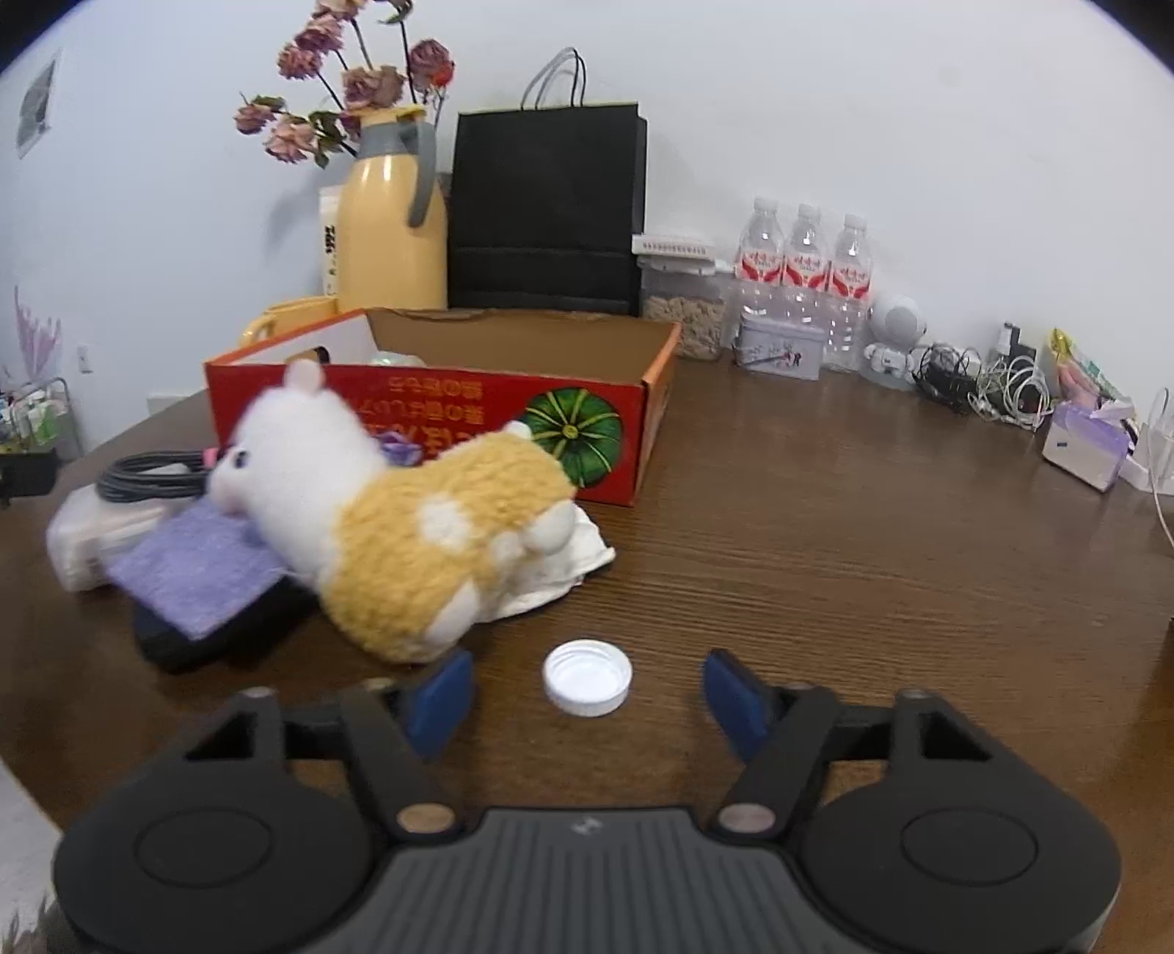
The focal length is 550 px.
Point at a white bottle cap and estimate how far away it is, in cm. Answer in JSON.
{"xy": [588, 676], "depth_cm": 18.1}
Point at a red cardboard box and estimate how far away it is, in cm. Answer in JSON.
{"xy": [456, 419], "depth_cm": 29.6}
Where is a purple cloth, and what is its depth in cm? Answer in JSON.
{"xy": [195, 558], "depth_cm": 18.1}
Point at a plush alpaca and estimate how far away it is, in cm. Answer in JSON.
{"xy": [397, 507], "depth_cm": 16.5}
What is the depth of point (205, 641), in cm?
16.8
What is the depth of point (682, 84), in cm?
56.2
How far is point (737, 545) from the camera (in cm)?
27.7
